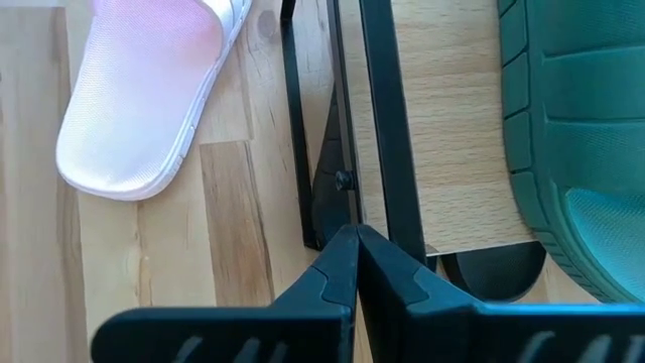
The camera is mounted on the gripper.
The green slide at column 571, row 39 left of gripper? Return a boolean.
=> False
In the picture, is the pale pink slide at column 159, row 40 further left or further right than the green slide at column 571, row 39?
=> Left.
would the pale pink slide at column 159, row 40 travel farther from the camera or closer to it on its way to the green slide at column 571, row 39?
=> Closer.
If the gripper has to avoid the pale pink slide at column 159, row 40, which way should it move vertically in the image, up or down?
=> Down.
